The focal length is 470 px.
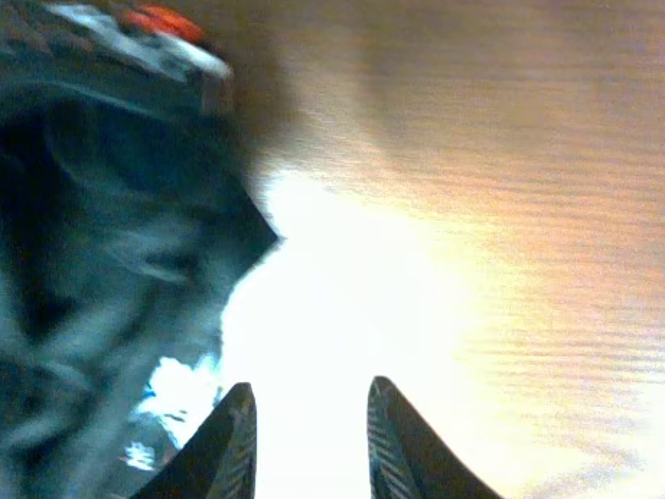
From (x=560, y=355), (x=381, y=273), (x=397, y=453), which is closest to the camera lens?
(x=397, y=453)

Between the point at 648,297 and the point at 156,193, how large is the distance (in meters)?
0.168

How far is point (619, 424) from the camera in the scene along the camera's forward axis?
0.193 meters

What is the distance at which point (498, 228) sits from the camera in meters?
0.153

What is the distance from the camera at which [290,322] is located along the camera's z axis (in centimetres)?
15.9

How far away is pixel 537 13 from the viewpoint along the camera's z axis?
12.8 cm

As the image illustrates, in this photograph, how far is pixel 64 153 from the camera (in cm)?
11.1

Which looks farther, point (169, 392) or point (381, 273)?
point (381, 273)

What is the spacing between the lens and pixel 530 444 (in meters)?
0.193

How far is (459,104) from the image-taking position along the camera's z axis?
13.6cm

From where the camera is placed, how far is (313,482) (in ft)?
0.626

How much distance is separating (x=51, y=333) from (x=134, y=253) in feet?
0.097

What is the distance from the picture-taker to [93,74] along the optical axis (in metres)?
0.110

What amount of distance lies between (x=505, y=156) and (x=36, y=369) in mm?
145

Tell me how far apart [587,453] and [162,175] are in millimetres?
199

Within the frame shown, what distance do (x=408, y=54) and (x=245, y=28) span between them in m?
0.045

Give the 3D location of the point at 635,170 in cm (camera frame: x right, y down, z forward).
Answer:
(9.4, -2.5, 15.0)

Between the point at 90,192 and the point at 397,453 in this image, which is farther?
the point at 90,192

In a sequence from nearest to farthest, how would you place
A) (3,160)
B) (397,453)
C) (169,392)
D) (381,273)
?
(397,453)
(3,160)
(169,392)
(381,273)

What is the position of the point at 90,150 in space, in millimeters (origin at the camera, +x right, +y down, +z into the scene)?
(-60, -24, 112)

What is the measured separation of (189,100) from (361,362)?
105mm

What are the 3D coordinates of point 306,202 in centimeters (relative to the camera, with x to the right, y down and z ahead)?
(-0.8, -1.4, 14.3)
